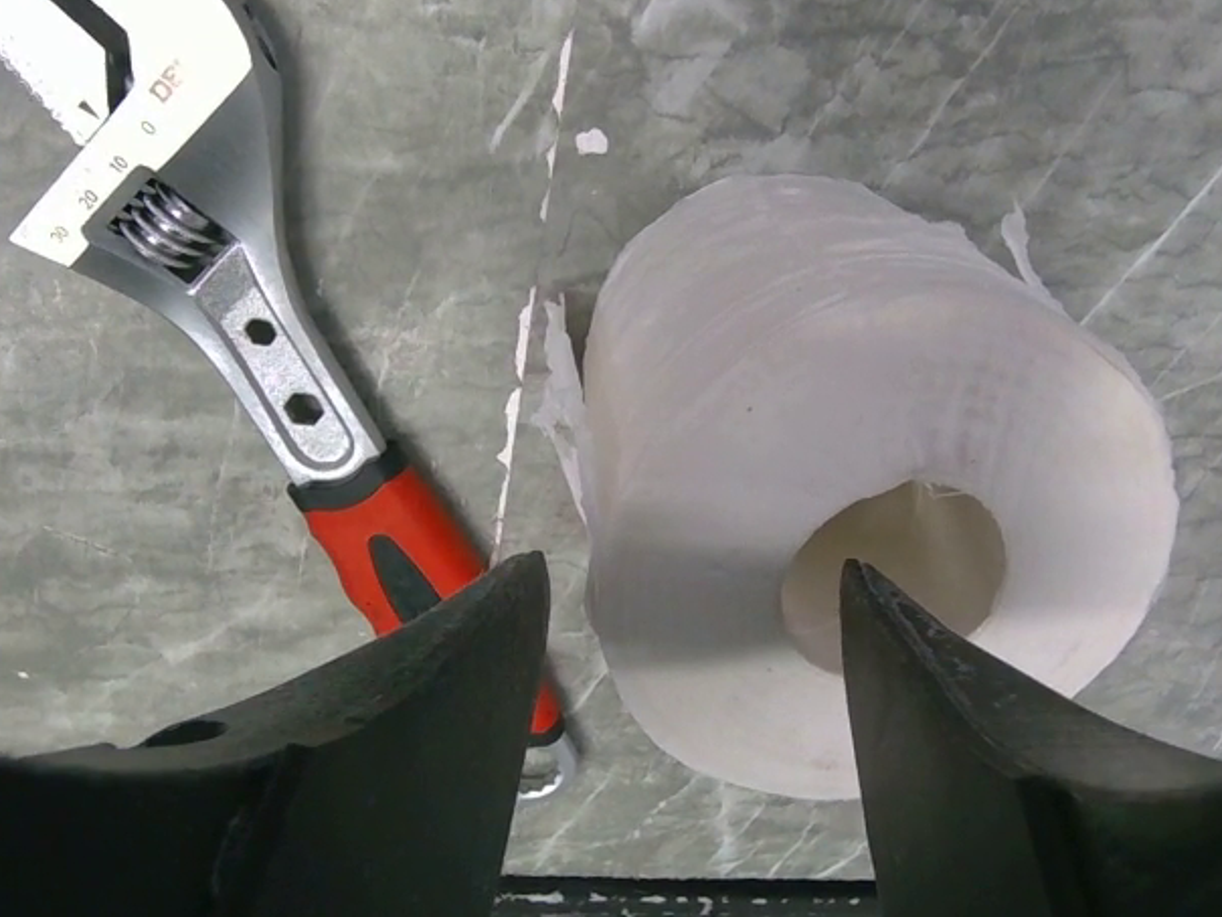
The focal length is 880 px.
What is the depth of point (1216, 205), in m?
0.236
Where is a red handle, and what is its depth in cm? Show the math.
Location: (393, 539)
Edge pixels: (335, 563), (440, 501)
Apparent size = √((440 − 335)² + (563 − 501)²) = 122 px
Real size ≈ 3.1 cm
Depth = focal length × real size / apparent size = 880 × 3.1 / 122 = 22.4 cm
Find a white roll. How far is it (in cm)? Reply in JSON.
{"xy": [834, 371], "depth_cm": 12.7}
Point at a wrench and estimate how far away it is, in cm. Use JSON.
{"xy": [142, 61], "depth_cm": 16.7}
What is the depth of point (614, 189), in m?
0.208
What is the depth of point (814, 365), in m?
0.126
